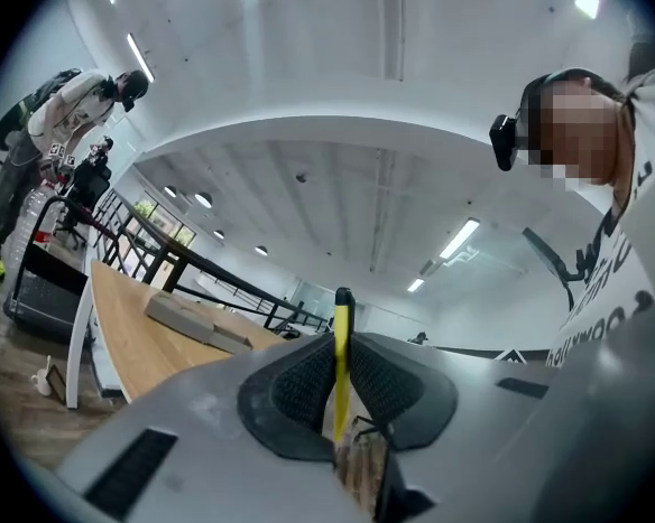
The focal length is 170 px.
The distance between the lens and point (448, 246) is 2513 mm.
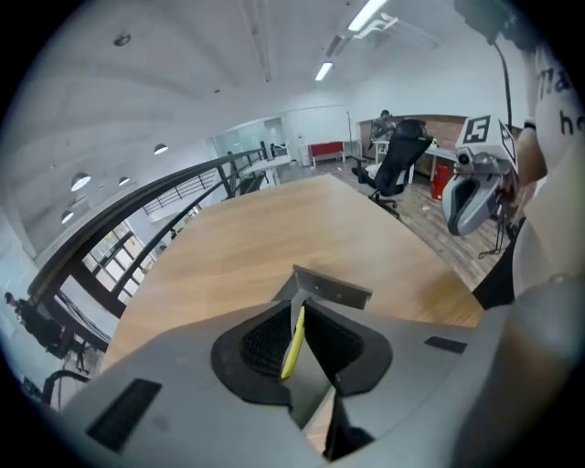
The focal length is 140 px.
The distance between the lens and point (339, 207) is 425 mm.
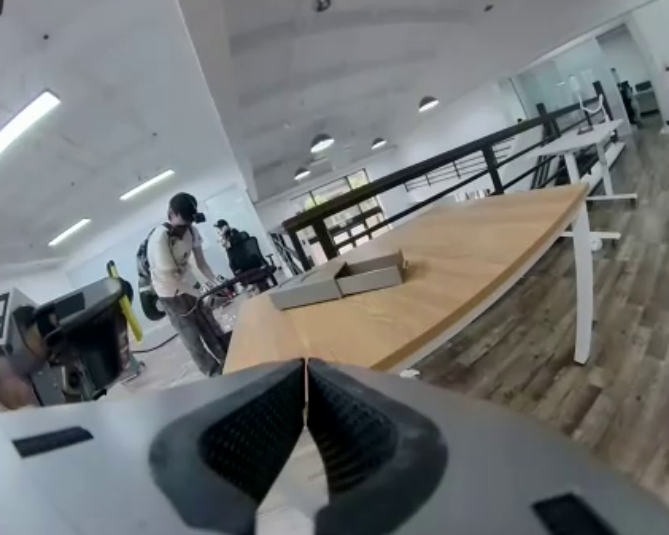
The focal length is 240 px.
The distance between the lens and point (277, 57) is 2908 mm.
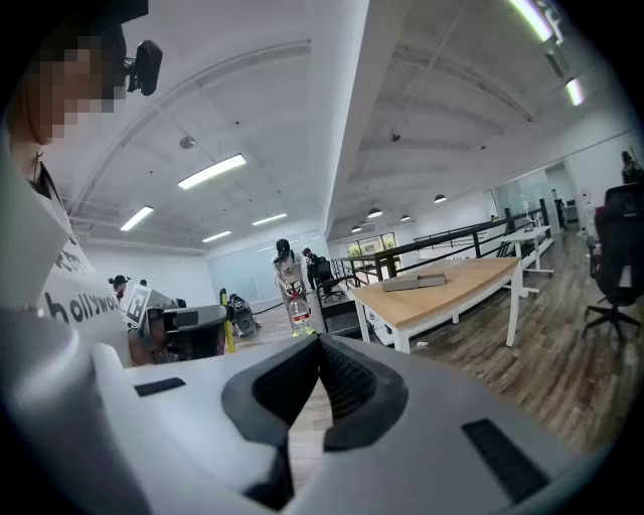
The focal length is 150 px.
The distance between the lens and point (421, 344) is 1271 mm.
